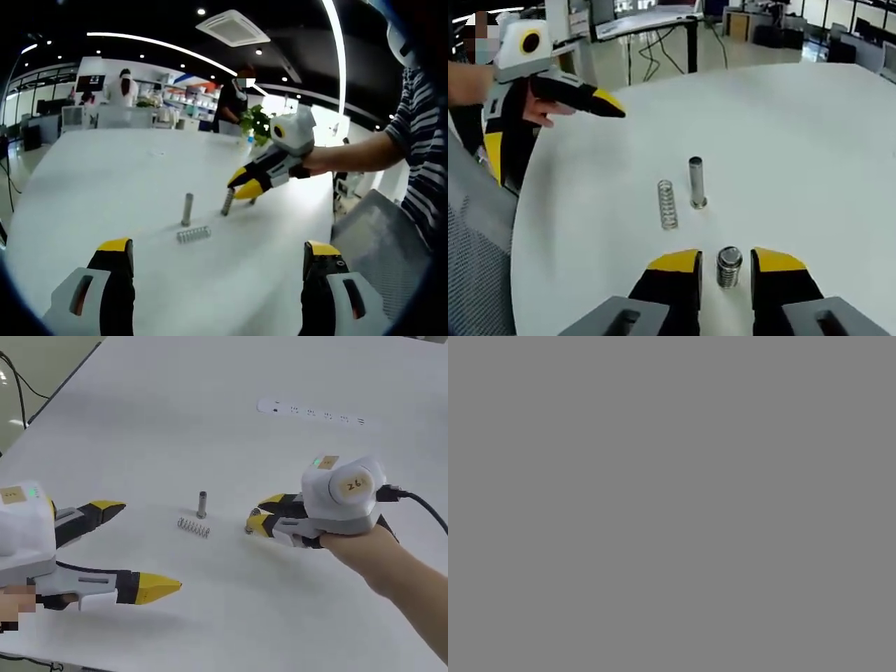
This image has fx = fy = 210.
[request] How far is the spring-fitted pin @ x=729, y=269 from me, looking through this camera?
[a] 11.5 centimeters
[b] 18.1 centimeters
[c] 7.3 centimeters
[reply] a
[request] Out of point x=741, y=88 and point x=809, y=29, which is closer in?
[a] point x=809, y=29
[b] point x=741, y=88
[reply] b
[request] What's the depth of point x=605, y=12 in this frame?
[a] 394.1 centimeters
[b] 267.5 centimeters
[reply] a
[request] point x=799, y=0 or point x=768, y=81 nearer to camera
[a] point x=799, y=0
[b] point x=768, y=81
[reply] b
